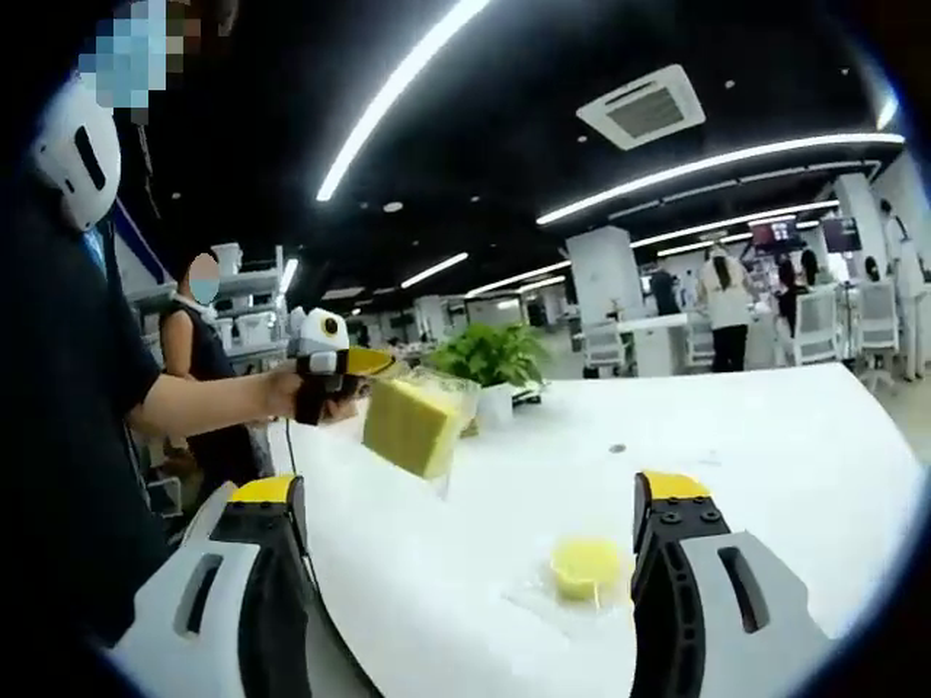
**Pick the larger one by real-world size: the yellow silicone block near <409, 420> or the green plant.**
the green plant

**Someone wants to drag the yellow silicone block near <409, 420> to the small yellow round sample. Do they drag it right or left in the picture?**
right

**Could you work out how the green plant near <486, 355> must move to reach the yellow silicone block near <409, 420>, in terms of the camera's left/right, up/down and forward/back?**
4.0 in left, 1.4 in down and 24.6 in back

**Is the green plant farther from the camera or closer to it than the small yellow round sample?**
farther

